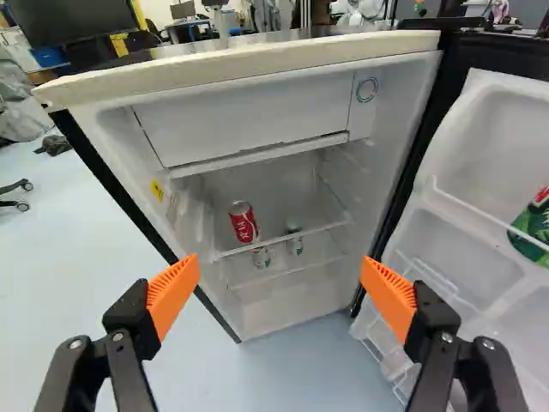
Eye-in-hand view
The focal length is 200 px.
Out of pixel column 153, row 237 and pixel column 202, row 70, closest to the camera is pixel column 202, row 70.
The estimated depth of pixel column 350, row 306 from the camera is 743 mm.
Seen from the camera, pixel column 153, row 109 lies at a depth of 269 mm.
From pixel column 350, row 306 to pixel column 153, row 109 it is 790 mm.
